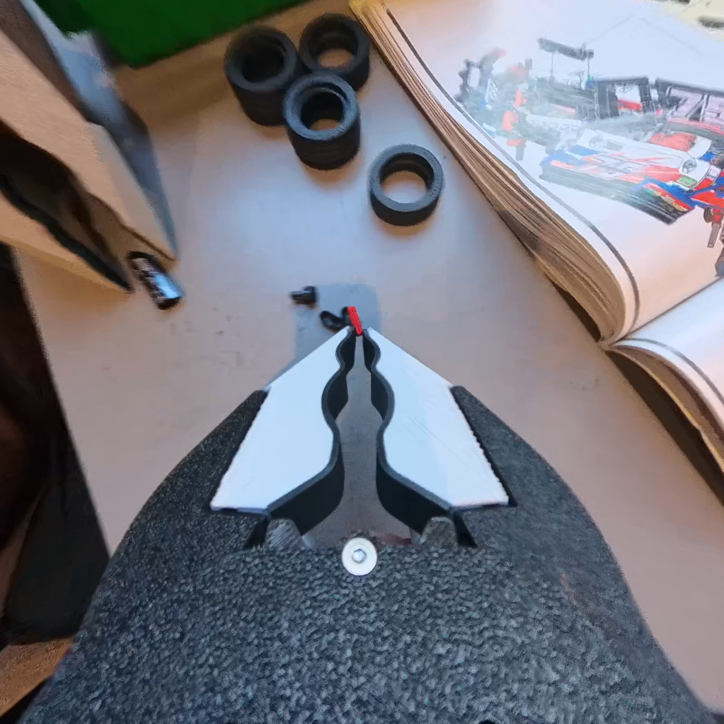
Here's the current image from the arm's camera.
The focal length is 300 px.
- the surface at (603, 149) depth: 6.1 inches
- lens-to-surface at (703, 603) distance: 6.0 inches
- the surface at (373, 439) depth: 6.7 inches
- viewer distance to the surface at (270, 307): 7.1 inches
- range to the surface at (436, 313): 6.9 inches
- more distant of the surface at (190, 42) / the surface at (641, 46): the surface at (190, 42)
